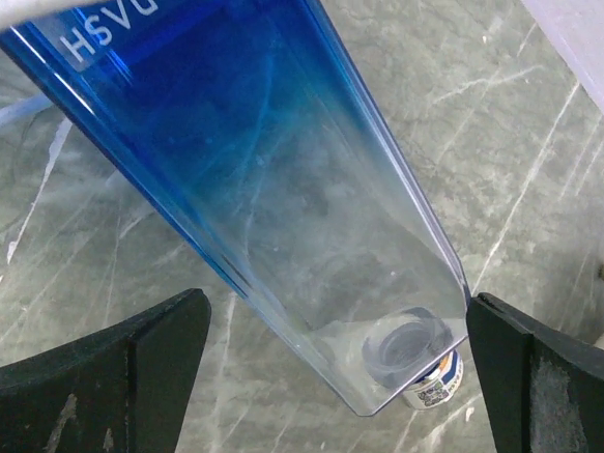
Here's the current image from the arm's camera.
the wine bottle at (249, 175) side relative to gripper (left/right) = left
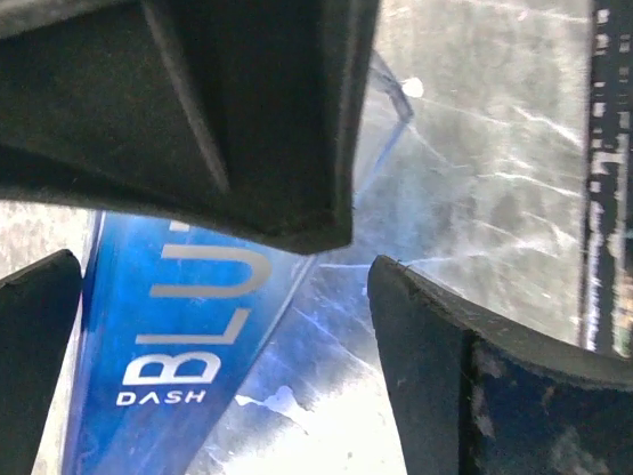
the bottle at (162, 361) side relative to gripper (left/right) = left
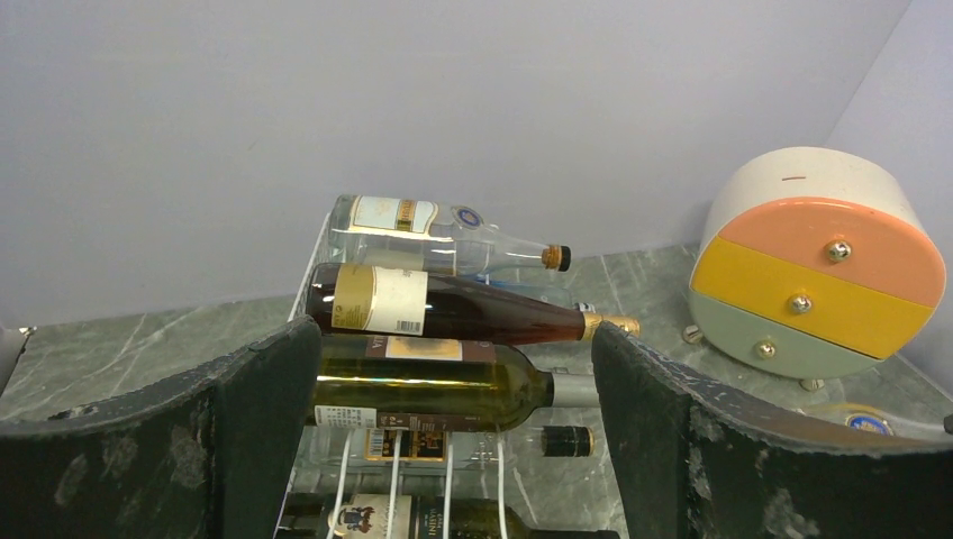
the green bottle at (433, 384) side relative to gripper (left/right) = left
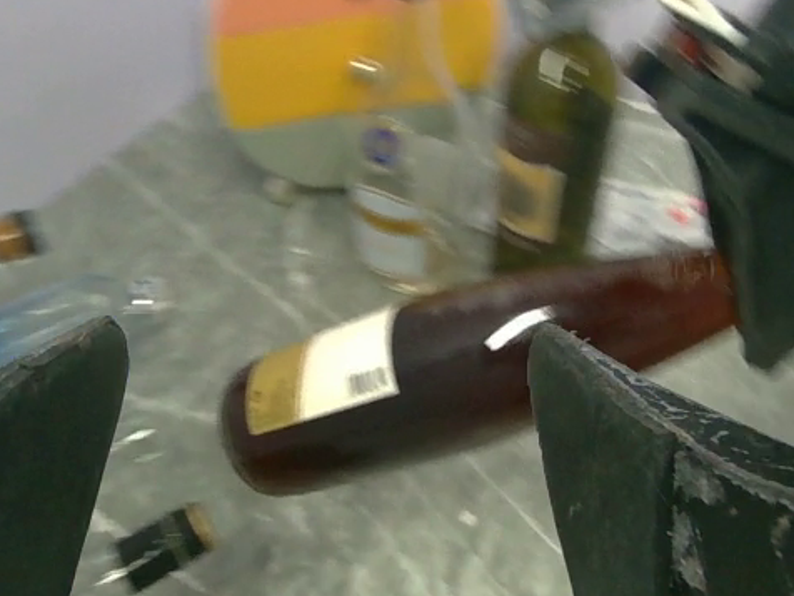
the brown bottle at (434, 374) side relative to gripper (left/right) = right
